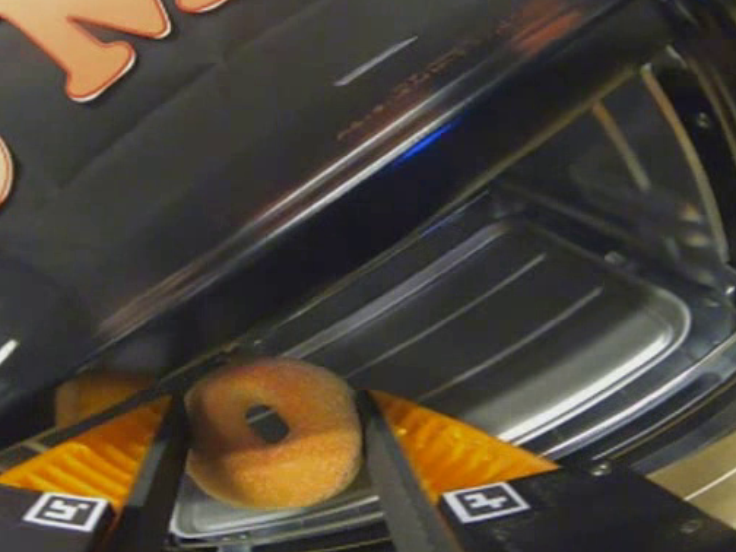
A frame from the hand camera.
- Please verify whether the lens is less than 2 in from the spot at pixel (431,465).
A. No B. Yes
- A
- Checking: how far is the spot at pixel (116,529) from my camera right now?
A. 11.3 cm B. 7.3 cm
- B
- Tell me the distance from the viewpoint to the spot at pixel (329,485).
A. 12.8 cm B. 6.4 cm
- A
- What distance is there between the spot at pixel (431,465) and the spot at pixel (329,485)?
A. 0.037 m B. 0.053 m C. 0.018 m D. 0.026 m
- A
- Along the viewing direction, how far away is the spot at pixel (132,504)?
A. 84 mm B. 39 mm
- A
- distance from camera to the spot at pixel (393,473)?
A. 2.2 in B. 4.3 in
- B
